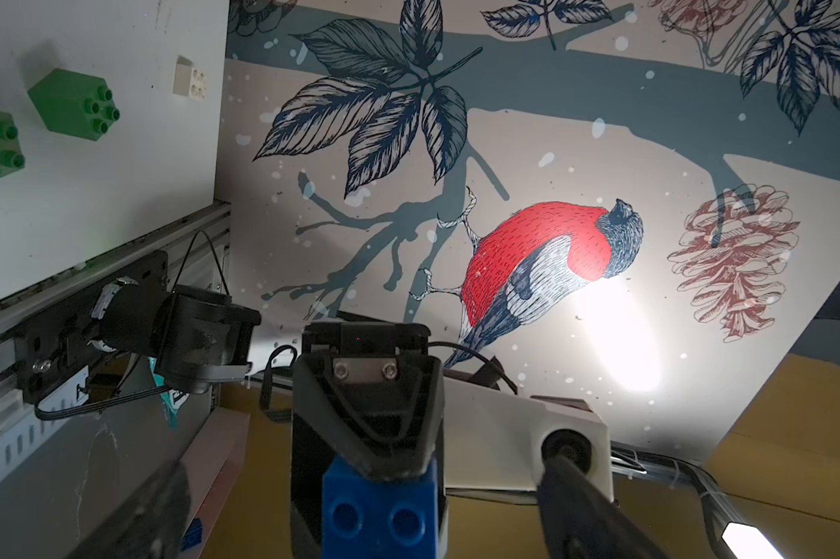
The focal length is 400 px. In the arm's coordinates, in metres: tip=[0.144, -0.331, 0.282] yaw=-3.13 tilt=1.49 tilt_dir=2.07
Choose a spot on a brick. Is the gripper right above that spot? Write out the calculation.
Brick: at (380, 532)
Going straight down, the gripper lands: left of the picture
Offset right in the picture ≈ -0.019 m, after correcting for the viewing angle (in raw pixels, the point is right of the landing spot)
Offset up in the picture ≈ -0.012 m
Picture right, in the arm's axes = (cos(yaw), sin(yaw)) = (cos(-3.13), sin(-3.13)) = (-1.000, -0.012)
Picture up, in the arm's axes = (-sin(yaw), cos(yaw)) = (0.012, -1.000)
Move = offset right × picture right + offset up × picture up = -0.019 × (-1.000, -0.012) + (-0.012) × (0.012, -1.000) = (0.019, 0.012) m
Goal = tip + move = (0.144, -0.331) + (0.019, 0.012) = (0.163, -0.319) m
Length of the move = √(0.019² + 0.012²) = 0.022 m
Lined up (within 0.02 m)? 0.022 ≥ 0.02, so no
